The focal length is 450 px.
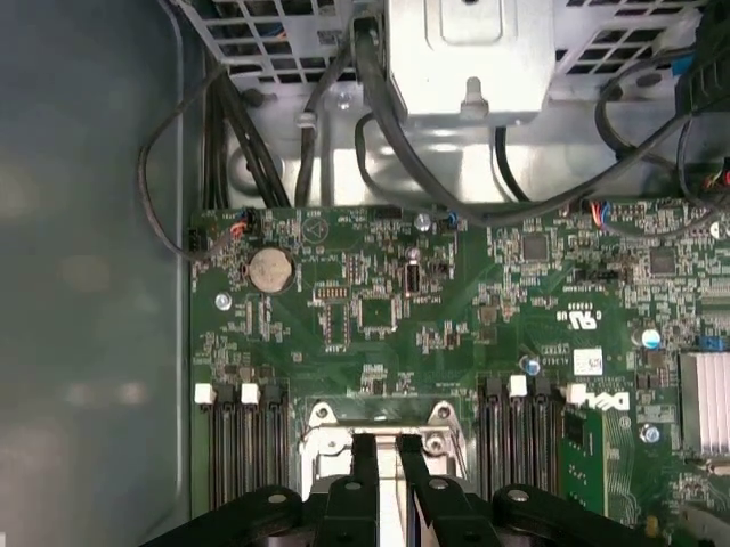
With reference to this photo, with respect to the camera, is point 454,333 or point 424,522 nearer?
point 424,522

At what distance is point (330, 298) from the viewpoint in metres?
0.21

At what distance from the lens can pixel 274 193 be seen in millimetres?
226

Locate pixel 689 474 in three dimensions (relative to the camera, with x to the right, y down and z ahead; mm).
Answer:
(147, 88, 201)

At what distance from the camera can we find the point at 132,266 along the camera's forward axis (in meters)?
0.17

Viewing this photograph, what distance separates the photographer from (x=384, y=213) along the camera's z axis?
0.21 meters

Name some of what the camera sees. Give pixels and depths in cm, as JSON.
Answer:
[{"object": "green motherboard", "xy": [456, 296], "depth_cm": 20.9}]

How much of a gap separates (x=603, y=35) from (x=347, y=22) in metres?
0.11

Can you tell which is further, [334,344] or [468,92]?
[334,344]

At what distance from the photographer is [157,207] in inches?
7.54

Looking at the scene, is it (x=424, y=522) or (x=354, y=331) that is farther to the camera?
(x=354, y=331)

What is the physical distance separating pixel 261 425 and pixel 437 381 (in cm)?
8.3

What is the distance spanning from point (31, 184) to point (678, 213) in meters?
0.25

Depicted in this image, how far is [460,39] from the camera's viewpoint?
0.13 metres

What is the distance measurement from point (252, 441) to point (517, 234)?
15.5cm

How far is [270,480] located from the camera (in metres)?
0.21

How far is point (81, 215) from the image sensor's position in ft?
0.46

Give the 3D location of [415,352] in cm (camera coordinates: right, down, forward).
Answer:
(2.5, 3.4, 20.9)
